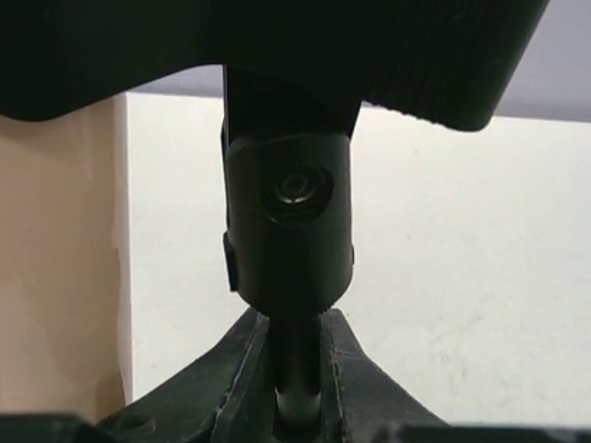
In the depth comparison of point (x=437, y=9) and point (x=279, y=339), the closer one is point (x=437, y=9).
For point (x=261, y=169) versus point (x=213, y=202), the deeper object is point (x=213, y=202).
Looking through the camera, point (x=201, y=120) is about 19.4 inches away.
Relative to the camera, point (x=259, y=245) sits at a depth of 3.9 inches.
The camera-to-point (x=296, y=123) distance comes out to 3.6 inches.
